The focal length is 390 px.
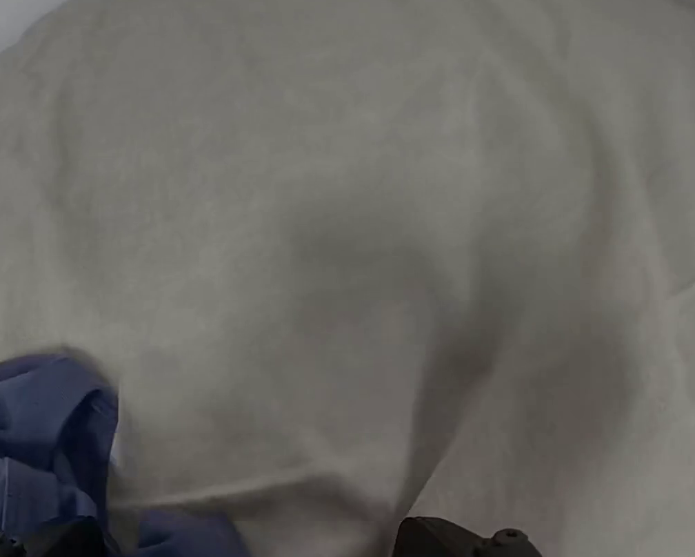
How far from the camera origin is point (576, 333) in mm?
120

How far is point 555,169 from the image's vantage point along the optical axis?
0.516 ft

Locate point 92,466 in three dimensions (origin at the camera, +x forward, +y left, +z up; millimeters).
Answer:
(101, 84, -62)

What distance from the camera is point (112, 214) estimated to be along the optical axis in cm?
15.9

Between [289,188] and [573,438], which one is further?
[289,188]

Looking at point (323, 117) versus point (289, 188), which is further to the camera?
point (323, 117)

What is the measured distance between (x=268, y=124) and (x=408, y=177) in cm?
7.4

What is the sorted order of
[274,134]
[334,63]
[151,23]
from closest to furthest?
1. [274,134]
2. [334,63]
3. [151,23]

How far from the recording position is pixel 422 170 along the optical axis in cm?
15.7

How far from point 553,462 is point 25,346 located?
202 mm

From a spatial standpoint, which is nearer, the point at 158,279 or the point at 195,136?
the point at 158,279

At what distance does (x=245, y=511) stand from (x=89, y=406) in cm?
6.9

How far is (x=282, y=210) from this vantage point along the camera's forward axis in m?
0.150

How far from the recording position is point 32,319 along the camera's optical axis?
0.431 feet

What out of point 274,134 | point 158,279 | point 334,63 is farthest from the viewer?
point 334,63

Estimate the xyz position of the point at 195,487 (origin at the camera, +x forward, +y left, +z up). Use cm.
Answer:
(9.7, 4.3, -6.1)

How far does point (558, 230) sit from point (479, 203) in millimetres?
33

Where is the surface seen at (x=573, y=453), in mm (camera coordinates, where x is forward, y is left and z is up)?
(100, -72, -48)

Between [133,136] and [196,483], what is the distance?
0.614 ft

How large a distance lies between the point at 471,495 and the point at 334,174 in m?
0.125

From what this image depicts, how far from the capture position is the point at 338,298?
0.128 meters

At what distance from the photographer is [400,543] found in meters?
0.089

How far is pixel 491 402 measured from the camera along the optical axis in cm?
10.9
